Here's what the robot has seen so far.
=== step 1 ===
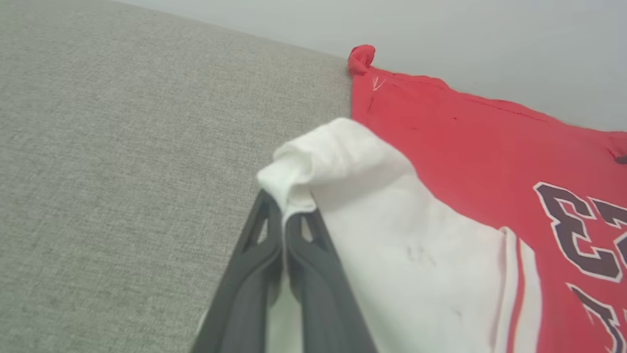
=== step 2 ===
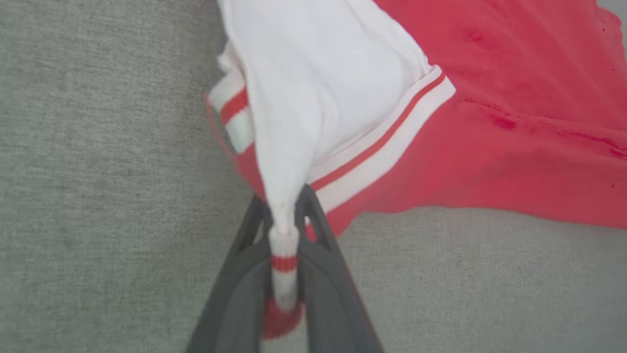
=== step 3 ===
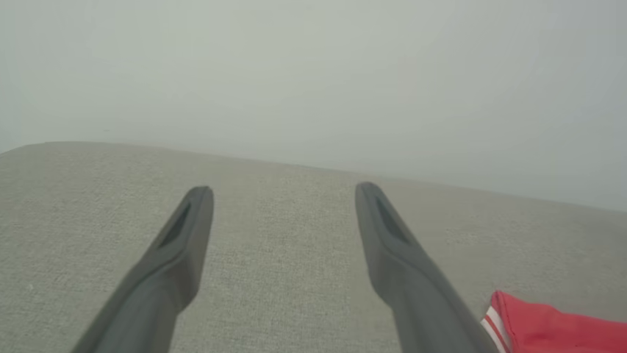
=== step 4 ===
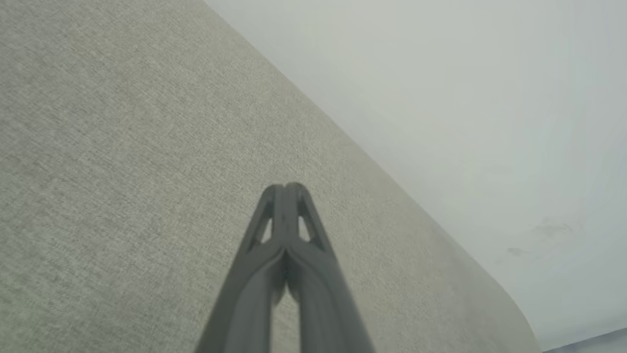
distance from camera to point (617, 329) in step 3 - 26 cm
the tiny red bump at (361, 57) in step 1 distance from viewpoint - 36 cm
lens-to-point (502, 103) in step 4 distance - 65 cm
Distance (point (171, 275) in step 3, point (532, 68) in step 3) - 67 cm
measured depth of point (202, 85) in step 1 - 27 cm
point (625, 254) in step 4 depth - 86 cm
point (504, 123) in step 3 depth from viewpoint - 63 cm
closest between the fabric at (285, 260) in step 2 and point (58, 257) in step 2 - the fabric at (285, 260) in step 2
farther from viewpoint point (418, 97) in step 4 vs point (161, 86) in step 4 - point (418, 97) in step 4
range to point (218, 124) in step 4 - 27 cm
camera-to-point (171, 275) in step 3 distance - 7 cm
